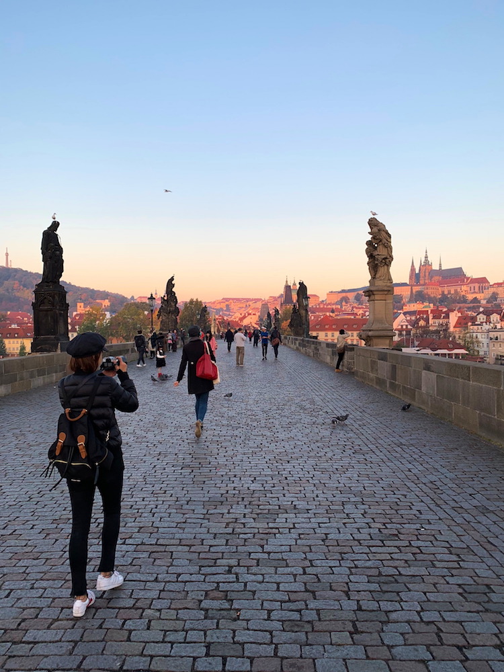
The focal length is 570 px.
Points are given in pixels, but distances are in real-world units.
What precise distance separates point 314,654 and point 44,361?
13517 millimetres

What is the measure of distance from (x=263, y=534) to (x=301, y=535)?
276 millimetres

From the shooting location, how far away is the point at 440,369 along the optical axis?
9164mm

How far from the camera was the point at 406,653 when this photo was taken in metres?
2.63

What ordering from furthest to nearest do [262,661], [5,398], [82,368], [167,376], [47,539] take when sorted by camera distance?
[167,376], [5,398], [47,539], [82,368], [262,661]

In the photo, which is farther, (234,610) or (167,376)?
(167,376)

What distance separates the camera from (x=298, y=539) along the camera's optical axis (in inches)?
159

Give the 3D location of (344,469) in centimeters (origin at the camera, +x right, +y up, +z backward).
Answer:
(97, -140, -598)

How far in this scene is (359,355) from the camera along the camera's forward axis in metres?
16.0

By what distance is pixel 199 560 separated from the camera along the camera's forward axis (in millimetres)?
3668

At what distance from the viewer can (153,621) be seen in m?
2.91

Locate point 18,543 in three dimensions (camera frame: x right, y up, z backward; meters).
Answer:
(-1.64, -1.45, -3.98)

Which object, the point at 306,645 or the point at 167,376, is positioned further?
the point at 167,376

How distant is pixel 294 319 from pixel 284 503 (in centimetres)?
4224

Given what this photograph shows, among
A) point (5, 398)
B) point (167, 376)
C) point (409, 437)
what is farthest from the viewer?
point (167, 376)

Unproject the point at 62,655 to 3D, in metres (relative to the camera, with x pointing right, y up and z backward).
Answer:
(-0.87, -1.48, -2.62)

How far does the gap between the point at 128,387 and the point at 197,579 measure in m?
1.22

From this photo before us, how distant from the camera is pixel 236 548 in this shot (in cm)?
386

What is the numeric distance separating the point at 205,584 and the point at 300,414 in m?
6.55

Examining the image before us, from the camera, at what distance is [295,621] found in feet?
9.57

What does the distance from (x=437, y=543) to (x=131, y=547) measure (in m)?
2.11

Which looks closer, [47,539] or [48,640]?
[48,640]

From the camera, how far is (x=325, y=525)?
4.30 m
